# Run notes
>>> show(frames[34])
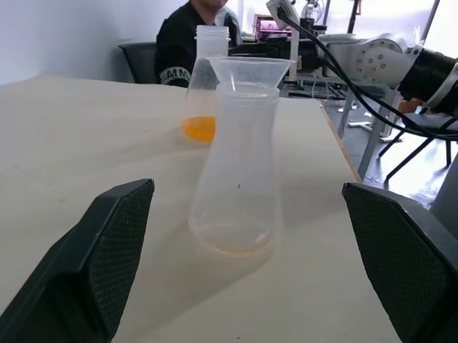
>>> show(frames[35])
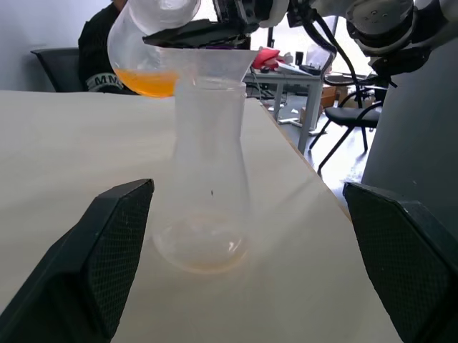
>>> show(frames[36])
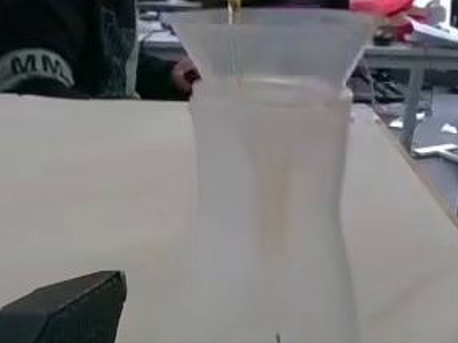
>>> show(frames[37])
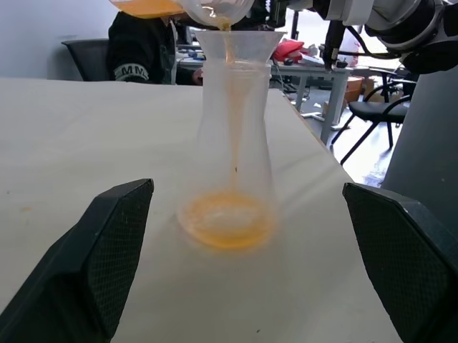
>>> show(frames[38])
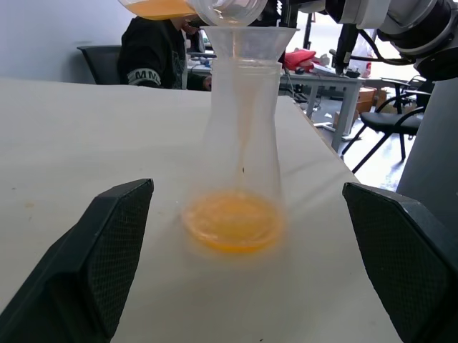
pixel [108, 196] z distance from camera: 8 cm
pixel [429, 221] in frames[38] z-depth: 7 cm
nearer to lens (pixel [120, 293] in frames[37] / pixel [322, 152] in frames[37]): pixel [120, 293] in frames[37]
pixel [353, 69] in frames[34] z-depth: 35 cm
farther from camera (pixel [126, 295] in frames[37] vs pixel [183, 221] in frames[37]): pixel [183, 221] in frames[37]
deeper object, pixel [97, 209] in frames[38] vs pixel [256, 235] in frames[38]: pixel [256, 235] in frames[38]
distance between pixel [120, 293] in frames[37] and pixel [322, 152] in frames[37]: 39 cm
